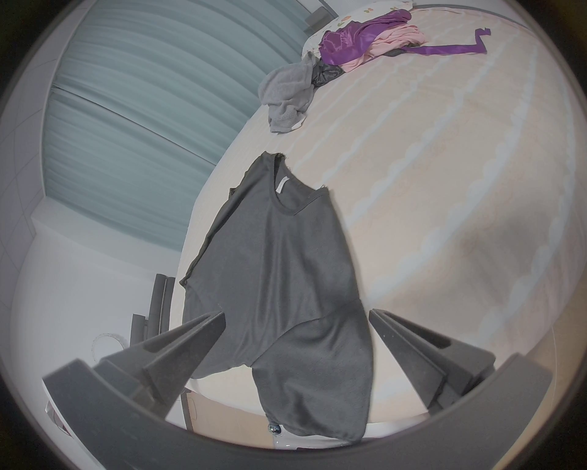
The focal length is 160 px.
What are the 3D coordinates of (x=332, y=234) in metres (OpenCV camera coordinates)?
(0.042, -0.001, 0.165)

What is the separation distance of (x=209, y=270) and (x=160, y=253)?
2425 mm

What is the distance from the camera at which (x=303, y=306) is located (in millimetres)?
161

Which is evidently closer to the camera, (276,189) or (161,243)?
(276,189)

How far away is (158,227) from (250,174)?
2.26 m

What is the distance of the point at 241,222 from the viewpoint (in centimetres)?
34.0

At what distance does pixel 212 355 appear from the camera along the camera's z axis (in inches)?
10.09

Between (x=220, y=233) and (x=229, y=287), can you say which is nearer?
(x=229, y=287)

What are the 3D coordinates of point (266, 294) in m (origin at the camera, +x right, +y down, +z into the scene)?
(-0.037, 0.081, 0.207)

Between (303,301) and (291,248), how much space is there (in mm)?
69

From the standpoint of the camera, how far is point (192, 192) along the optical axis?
159.6 centimetres

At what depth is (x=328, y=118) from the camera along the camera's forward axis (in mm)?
253

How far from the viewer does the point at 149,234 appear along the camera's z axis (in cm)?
182.7

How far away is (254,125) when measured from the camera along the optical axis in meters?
0.70

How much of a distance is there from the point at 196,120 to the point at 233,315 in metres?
1.62

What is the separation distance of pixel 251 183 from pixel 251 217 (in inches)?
3.97

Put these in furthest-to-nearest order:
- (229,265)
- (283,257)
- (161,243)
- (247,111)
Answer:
(161,243), (247,111), (229,265), (283,257)

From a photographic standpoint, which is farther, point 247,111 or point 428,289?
point 247,111

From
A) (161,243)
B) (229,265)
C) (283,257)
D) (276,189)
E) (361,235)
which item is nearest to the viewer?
(361,235)

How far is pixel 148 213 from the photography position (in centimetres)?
158.1

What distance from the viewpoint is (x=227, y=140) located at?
1.31m

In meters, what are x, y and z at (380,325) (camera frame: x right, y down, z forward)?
(0.049, 0.050, 0.075)

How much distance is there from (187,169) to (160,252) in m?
1.47
